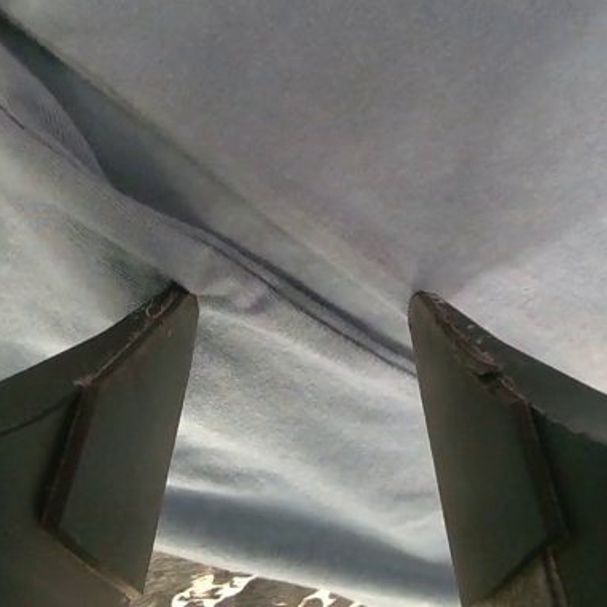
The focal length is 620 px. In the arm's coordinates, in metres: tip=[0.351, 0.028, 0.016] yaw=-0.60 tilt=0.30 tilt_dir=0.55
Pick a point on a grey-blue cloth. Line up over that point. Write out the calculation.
Grey-blue cloth: pixel (309, 82)
Going straight down, the gripper lands at: (297, 304)
Gap right in the picture ~ 0.002 m
Gap up in the picture ~ 0.056 m
Picture right, in the arm's axes = (cos(yaw), sin(yaw)) = (cos(-0.60), sin(-0.60)) = (0.825, -0.565)
Picture up, in the arm's axes = (-sin(yaw), cos(yaw)) = (0.565, 0.825)
Move = gap right * picture right + gap up * picture up = 0.002 * (0.825, -0.565) + 0.056 * (0.565, 0.825) = (0.033, 0.045) m
New position = tip + move = (0.351, 0.028) + (0.033, 0.045) = (0.384, 0.073) m
Distance to move = sqrt(0.033**2 + 0.045**2) = 0.056 m
Lined up already (within 0.02 m)? 0.056 >= 0.02, so no
